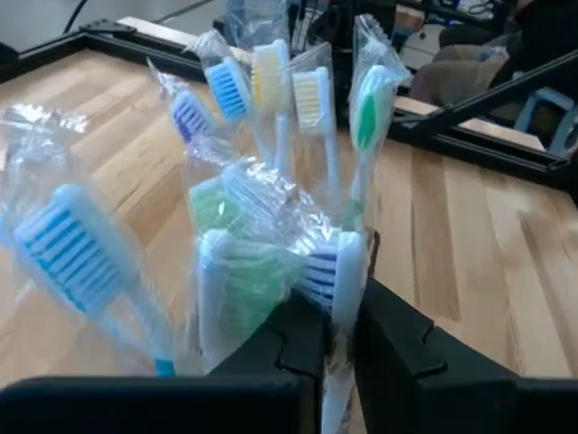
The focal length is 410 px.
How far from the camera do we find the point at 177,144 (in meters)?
0.456

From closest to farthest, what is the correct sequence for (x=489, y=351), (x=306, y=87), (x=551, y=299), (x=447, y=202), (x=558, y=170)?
1. (x=306, y=87)
2. (x=489, y=351)
3. (x=551, y=299)
4. (x=447, y=202)
5. (x=558, y=170)

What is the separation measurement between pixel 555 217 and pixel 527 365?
0.881 feet

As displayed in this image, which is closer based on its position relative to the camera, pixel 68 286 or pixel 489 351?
pixel 68 286

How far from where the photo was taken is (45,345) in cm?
25.6

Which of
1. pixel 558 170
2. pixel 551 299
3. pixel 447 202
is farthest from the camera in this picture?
pixel 558 170

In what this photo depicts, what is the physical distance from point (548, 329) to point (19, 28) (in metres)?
3.479

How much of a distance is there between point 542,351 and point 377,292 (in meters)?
0.323

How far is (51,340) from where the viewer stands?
0.849 ft

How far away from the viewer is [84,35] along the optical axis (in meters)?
0.603

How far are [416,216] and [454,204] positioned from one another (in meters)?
0.069

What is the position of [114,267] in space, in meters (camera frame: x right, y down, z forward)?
(-0.040, 0.012, 0.095)

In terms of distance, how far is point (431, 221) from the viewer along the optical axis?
44.8 centimetres

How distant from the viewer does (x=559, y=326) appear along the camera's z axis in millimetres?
361

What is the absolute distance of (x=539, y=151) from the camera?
24.22 inches

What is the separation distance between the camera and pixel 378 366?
0.234 ft

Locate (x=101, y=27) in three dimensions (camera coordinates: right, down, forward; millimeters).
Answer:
(-285, -288, 630)

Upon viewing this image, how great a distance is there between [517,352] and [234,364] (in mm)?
340

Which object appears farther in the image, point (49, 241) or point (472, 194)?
point (472, 194)

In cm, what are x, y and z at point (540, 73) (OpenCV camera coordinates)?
(32.3, -18.4, 52.5)

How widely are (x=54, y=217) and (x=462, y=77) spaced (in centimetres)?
191.5

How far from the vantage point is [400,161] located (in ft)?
1.773
